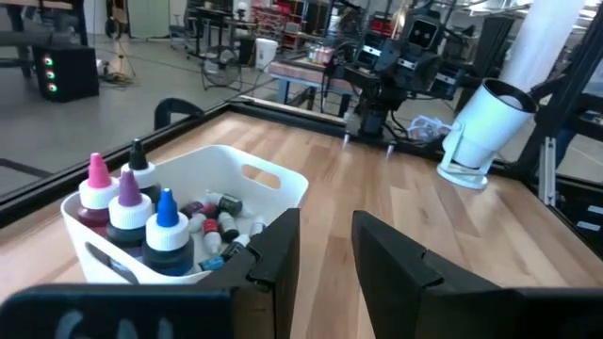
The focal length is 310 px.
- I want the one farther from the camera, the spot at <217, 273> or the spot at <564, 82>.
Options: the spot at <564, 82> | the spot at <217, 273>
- the spot at <564, 82>
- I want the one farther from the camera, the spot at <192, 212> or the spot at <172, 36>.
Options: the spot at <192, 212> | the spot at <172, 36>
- the spot at <172, 36>
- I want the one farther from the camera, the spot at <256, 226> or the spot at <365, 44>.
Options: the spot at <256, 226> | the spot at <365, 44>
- the spot at <365, 44>
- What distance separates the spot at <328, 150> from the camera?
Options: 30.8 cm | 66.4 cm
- 66.4 cm
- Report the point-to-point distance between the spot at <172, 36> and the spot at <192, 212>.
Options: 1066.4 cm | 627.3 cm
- 627.3 cm
